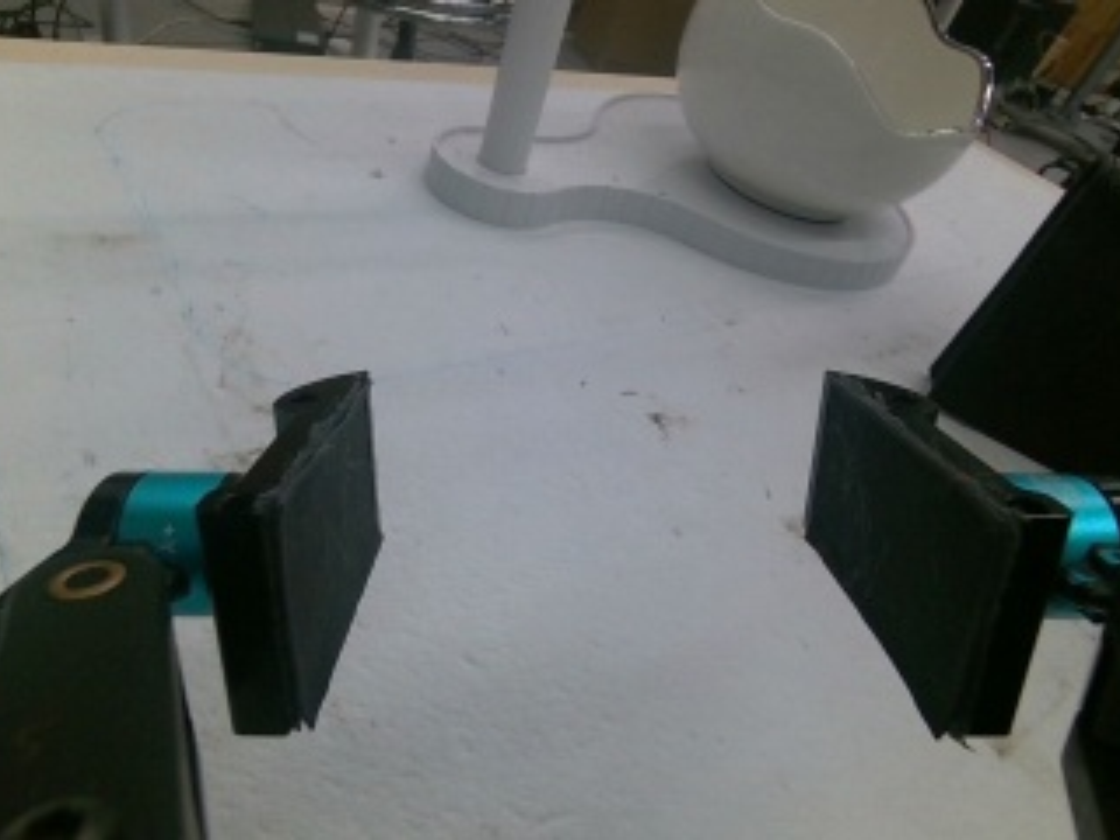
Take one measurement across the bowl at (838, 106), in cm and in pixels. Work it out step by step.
Physical size ≈ 13.1 cm
Edge pixels: (684, 110), (985, 110)
Size in pixels = 985 − 684 = 301 px
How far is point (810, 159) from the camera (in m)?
0.31
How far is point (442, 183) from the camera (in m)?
0.30
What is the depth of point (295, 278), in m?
0.24
